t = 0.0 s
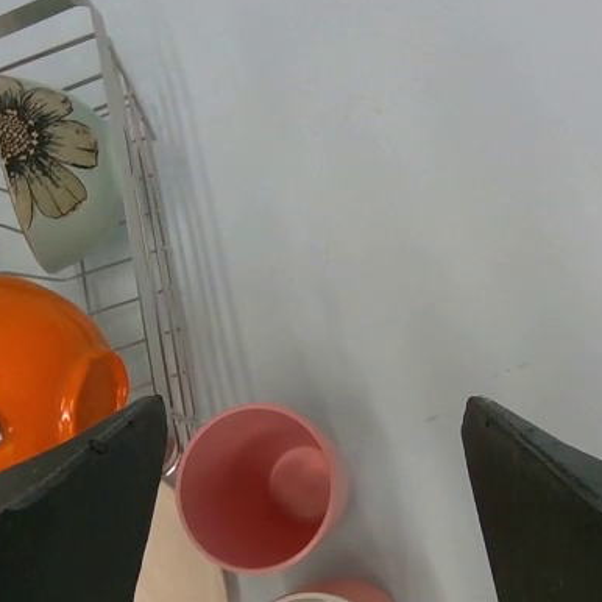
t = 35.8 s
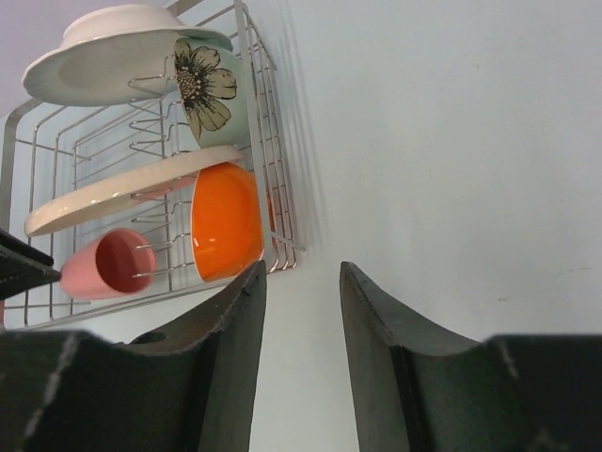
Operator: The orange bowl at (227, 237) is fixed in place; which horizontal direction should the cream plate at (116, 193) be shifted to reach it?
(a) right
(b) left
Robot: a
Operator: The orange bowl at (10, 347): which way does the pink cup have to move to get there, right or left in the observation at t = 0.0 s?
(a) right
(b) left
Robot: b
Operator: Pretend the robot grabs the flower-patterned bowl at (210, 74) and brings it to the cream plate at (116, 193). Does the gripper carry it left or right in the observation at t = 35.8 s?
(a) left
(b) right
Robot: a
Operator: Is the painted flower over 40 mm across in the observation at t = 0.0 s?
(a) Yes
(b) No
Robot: a
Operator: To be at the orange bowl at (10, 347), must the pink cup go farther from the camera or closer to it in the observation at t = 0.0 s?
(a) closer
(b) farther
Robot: a
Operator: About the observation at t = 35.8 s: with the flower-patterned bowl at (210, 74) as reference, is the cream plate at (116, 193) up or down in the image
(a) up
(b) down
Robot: b
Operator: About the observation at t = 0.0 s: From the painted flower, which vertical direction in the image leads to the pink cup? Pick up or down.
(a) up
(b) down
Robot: b
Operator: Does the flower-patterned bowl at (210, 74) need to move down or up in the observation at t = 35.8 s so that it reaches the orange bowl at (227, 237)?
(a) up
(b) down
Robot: b
